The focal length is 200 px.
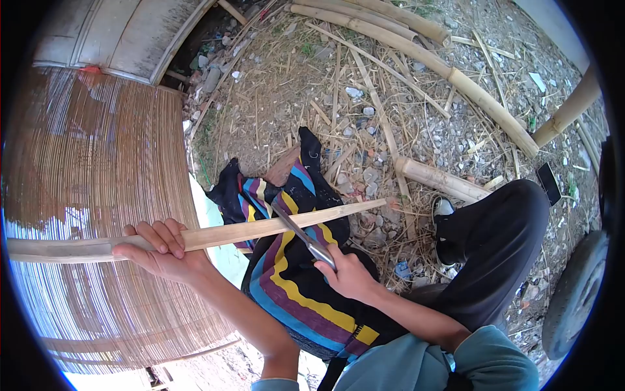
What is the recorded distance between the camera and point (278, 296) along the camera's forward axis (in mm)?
398

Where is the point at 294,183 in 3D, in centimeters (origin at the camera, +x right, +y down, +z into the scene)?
(-6.3, -1.6, 86.7)

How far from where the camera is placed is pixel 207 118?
4.443ft

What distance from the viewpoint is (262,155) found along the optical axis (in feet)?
3.554

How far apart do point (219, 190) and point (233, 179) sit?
0.365 feet

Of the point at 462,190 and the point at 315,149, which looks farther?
the point at 315,149

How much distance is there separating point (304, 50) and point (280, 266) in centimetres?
107.2

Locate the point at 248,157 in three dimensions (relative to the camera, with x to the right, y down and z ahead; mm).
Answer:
(-350, -172, 1127)

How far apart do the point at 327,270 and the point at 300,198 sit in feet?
1.703

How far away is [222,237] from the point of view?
0.253m

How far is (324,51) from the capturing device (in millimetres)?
882

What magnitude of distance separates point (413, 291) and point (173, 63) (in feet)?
9.513

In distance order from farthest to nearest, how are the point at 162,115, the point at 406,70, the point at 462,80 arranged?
the point at 162,115
the point at 406,70
the point at 462,80

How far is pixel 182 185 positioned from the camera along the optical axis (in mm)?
1248

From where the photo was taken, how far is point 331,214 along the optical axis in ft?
1.489

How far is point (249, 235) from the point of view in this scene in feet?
0.936

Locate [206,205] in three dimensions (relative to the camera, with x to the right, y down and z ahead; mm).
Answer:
(-732, 132, 1306)

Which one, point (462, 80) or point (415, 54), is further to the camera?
point (415, 54)

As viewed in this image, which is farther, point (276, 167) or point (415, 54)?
point (276, 167)

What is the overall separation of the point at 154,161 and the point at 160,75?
871 millimetres

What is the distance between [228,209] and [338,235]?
667mm

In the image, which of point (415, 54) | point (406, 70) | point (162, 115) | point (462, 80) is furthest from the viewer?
point (162, 115)

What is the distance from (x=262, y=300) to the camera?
14.90 inches
